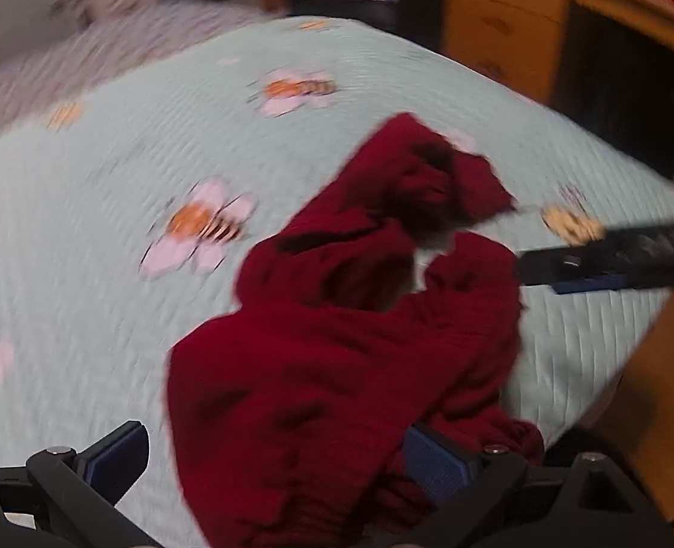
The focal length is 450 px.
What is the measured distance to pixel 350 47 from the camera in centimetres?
75.8

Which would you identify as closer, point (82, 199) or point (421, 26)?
point (82, 199)

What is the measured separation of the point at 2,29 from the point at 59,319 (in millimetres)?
2204

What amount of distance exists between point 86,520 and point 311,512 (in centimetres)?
13.1

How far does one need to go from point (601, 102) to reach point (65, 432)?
1.444m

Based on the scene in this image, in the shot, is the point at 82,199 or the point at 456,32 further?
the point at 456,32

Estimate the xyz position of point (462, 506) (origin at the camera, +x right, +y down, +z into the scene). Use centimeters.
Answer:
(2.5, 4.2, 7.4)

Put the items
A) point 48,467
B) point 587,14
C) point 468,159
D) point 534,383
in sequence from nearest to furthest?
point 48,467, point 534,383, point 468,159, point 587,14

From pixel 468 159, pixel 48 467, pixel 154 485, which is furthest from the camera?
pixel 468 159

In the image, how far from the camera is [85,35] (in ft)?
3.675

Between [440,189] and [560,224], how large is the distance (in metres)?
0.141

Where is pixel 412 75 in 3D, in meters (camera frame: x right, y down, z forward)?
(0.129, -0.320, 0.668)

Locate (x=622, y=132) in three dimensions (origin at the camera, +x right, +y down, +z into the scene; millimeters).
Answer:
(862, -435, 1092)

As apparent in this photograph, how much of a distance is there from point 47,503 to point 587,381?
33.5 centimetres

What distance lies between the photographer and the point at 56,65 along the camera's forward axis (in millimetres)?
928

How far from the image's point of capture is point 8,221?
442 mm

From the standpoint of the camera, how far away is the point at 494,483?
0.268 ft

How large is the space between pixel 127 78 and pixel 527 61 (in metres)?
1.044

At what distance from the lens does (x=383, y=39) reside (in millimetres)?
796

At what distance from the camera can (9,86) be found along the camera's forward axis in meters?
0.875

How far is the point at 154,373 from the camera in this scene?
0.974 feet

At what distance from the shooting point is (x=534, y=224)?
398 millimetres

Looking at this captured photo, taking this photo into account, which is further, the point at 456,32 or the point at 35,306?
the point at 456,32
